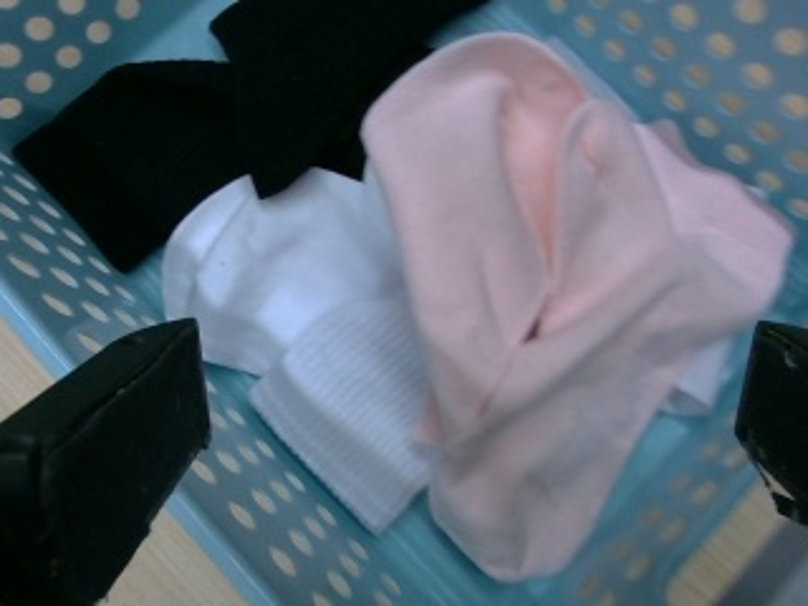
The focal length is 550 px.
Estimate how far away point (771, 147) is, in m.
0.186
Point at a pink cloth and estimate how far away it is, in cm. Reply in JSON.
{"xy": [571, 304], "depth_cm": 18.2}
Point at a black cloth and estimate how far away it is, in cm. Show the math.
Position in the image: (203, 119)
Edges: (47, 191), (438, 32)
Apparent span = √((438 - 47)² + (191 - 32)²) = 422 px
Physical span ≈ 16.7 cm
Depth = focal length · physical span / apparent span = 550 · 16.7 / 422 = 21.8 cm
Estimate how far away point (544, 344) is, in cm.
16.6
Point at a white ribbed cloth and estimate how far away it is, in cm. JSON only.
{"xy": [319, 367], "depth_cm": 19.3}
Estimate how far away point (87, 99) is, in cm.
22.1
